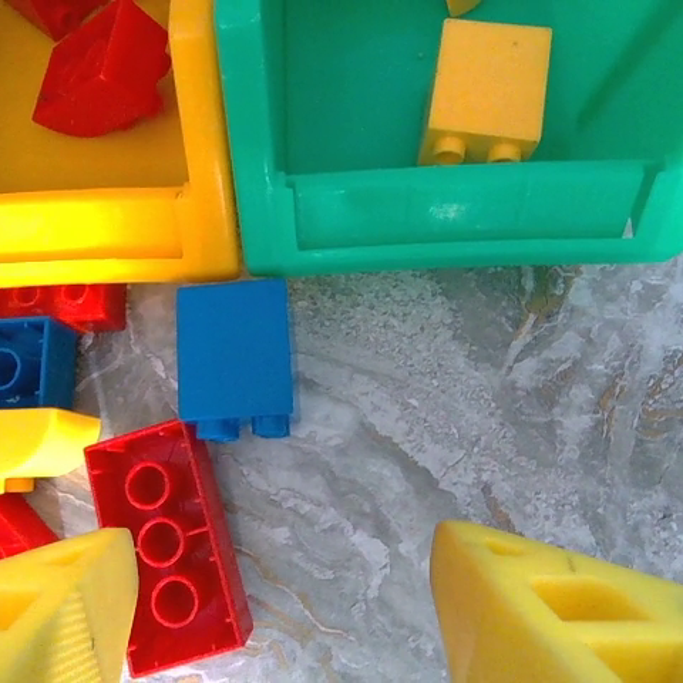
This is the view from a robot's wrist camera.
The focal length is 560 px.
(1) Getting the red lego at (168,539) to the yellow container at (34,226) means moving it which way on screen, right or left?
Solution: left
(2) If the gripper were moved 11 centimetres forward, would its fingertips pass beyond the yellow container at (34,226)? (Y/N)
Solution: Y
(3) From the camera's view, is the green container at (431,214) to the left of my hand? (Y/N)
Solution: N
(4) Gripper should approach the green container at (431,214). Up or down in the image?
Solution: up
(5) what vertical direction in the picture gets the gripper closer to the yellow container at (34,226), down or up?
Solution: up
(6) Would the fingertips stop short of being level with the red lego at (168,539) if the gripper moved 6 centimetres the way it points? (Y/N)
Solution: N
(7) Considering only the vertical axis of the image, is the red lego at (168,539) down or up from the green container at (431,214)?
Solution: down
